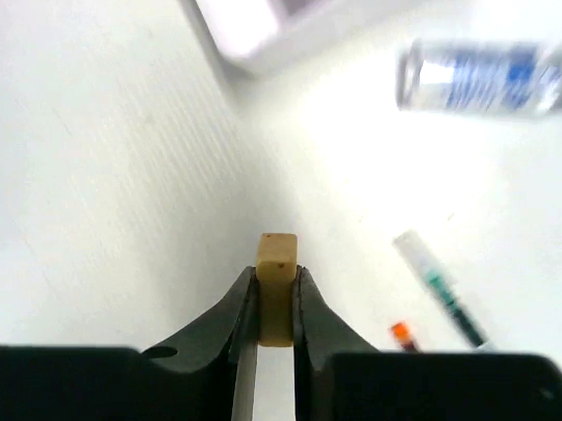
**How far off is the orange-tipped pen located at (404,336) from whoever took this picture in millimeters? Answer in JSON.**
{"value_mm": 252}

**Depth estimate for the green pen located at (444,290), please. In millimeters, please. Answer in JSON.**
{"value_mm": 244}

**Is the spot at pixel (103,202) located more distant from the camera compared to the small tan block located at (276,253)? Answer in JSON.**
{"value": true}

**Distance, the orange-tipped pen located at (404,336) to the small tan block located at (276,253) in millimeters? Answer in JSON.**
{"value_mm": 160}

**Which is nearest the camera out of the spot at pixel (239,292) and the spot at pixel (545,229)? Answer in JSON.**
{"value": "spot at pixel (239,292)"}

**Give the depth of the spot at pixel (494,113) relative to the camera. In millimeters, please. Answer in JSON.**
{"value_mm": 230}

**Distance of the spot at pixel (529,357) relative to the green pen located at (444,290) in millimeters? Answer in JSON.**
{"value_mm": 229}

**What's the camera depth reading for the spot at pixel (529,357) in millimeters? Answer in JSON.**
{"value_mm": 33}

